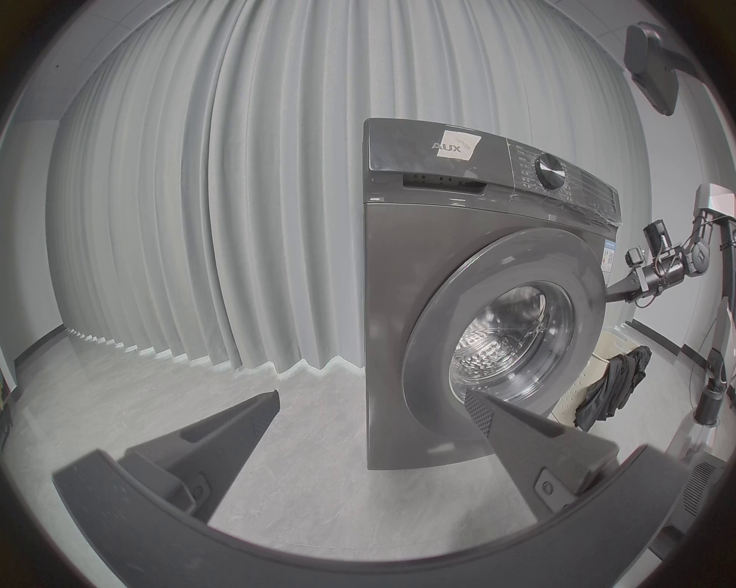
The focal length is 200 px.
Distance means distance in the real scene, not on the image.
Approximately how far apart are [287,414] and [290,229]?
2.438 ft

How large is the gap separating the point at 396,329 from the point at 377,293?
0.220 feet

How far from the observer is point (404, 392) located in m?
0.32

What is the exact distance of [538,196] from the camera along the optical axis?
9.16 inches

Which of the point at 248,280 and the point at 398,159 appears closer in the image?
the point at 398,159

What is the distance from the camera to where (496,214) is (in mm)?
249

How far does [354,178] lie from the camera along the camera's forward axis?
27.21 inches

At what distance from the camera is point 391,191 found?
244mm

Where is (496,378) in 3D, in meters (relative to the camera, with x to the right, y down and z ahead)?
(0.334, 0.217, 0.437)

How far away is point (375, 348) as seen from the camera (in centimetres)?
32.7

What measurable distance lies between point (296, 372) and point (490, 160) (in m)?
1.06

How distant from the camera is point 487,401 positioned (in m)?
0.08

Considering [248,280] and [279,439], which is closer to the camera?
[279,439]

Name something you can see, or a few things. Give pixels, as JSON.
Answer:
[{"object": "dark clothes", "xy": [614, 387]}]

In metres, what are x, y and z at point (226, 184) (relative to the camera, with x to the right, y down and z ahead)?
(-0.582, -0.453, 0.651)

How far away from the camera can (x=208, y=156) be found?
581 millimetres

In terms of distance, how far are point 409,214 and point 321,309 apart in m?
0.71

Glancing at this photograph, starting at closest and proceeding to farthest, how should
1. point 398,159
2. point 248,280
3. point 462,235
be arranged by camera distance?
point 398,159 → point 462,235 → point 248,280
